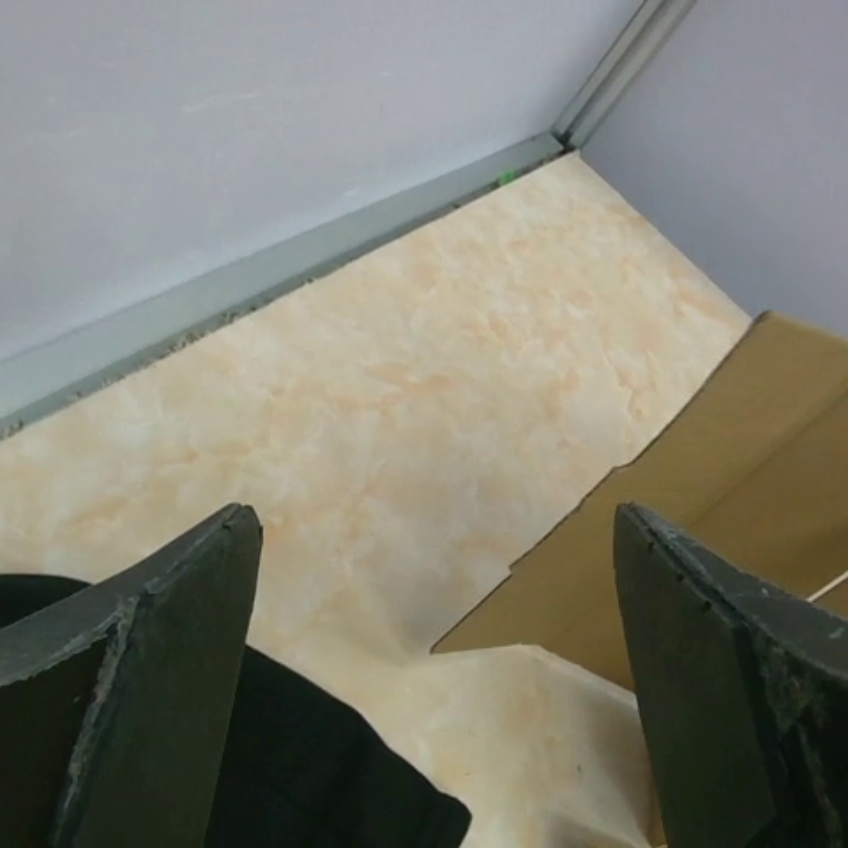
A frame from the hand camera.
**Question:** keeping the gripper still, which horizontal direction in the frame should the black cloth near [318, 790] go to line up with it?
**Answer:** right

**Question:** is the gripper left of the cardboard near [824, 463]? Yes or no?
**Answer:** yes

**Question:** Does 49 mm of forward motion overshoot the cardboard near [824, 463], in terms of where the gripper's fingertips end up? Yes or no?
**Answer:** no

